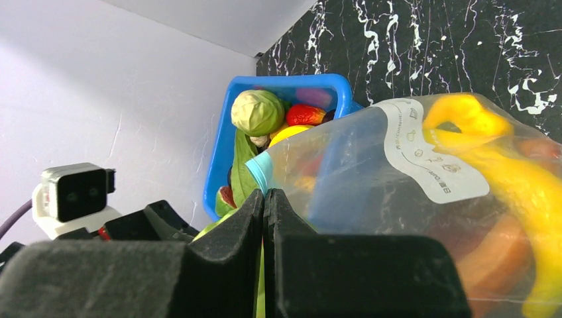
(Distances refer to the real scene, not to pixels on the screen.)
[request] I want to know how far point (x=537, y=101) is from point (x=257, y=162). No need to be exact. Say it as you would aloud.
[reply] Thirty centimetres.
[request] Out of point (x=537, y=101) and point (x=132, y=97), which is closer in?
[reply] Point (x=537, y=101).
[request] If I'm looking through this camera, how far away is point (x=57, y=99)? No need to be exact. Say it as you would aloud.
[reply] Fifty-seven centimetres.
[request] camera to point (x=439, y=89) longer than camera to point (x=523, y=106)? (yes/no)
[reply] Yes.
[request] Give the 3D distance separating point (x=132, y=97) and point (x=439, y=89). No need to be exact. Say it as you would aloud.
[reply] Sixty-one centimetres.
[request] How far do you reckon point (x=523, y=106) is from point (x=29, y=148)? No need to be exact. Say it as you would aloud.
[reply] Seventy-five centimetres.
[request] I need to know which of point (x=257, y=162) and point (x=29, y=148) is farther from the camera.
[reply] Point (x=29, y=148).
